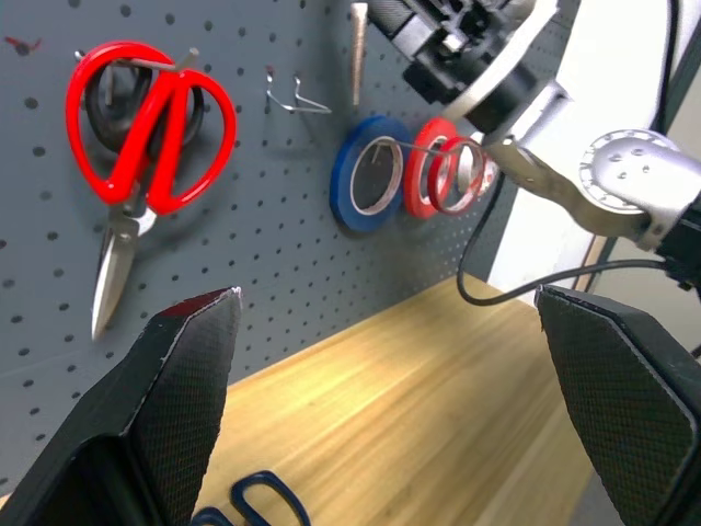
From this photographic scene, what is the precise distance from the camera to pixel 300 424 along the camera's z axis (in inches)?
15.52

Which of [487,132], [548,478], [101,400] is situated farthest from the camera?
[548,478]

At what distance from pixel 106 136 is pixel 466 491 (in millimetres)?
372

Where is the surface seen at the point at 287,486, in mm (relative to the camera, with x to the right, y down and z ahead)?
(-47, 172, 341)

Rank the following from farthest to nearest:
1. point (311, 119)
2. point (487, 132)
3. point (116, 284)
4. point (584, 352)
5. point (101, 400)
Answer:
point (311, 119) > point (487, 132) > point (116, 284) > point (584, 352) > point (101, 400)

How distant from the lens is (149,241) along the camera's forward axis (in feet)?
0.940

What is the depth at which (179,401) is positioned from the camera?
70 mm

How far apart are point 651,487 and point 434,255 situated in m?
0.554

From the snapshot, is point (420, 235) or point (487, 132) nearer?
point (487, 132)

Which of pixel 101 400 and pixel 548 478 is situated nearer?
pixel 101 400

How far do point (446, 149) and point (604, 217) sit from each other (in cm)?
24.4

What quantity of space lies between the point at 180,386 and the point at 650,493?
75 mm

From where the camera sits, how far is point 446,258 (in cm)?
64.1

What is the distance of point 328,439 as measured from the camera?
0.384 m

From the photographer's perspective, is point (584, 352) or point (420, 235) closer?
point (584, 352)

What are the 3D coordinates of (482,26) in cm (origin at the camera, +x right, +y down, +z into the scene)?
(8.1, -14.5, 25.4)

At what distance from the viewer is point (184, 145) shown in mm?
246

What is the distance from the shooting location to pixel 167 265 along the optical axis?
0.305 m

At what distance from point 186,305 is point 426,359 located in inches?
17.84

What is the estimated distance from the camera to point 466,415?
44.1cm

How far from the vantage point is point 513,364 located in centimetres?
53.2

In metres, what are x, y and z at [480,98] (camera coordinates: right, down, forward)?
(0.082, -0.105, 0.260)

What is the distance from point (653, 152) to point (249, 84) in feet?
0.829
